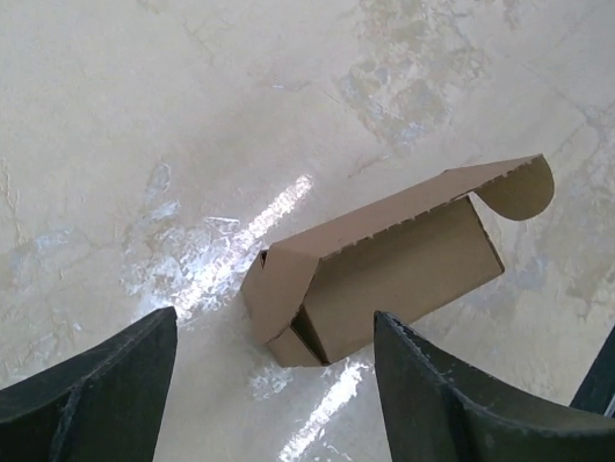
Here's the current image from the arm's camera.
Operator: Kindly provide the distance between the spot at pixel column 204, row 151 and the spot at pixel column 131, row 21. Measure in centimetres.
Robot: 11.5
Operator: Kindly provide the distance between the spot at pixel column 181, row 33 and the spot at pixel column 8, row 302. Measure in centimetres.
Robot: 22.3
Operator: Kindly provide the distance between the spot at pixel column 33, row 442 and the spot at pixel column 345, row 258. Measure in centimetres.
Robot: 15.9
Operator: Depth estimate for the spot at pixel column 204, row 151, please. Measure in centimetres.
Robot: 32.0
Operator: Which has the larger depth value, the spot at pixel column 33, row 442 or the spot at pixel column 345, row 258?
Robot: spot at pixel column 345, row 258
